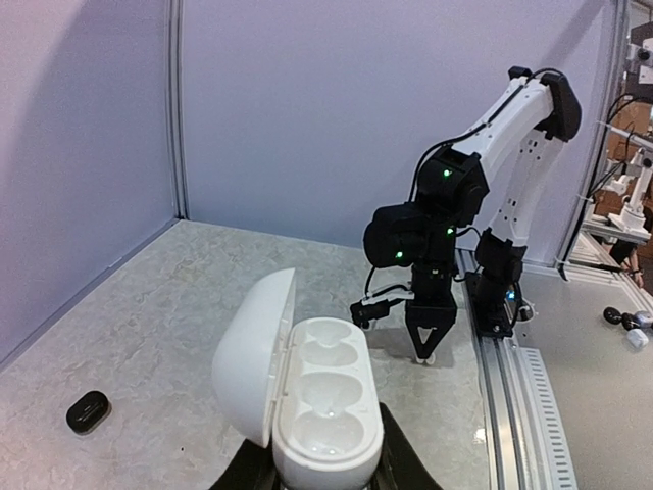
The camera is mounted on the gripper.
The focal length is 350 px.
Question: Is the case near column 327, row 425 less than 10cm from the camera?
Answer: Yep

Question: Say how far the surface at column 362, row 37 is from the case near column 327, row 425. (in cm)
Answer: 74.7

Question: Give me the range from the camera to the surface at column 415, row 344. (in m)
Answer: 0.470

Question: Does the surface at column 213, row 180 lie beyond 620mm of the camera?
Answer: Yep

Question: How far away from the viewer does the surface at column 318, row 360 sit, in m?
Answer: 0.084

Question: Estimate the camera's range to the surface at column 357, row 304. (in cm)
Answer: 47.9

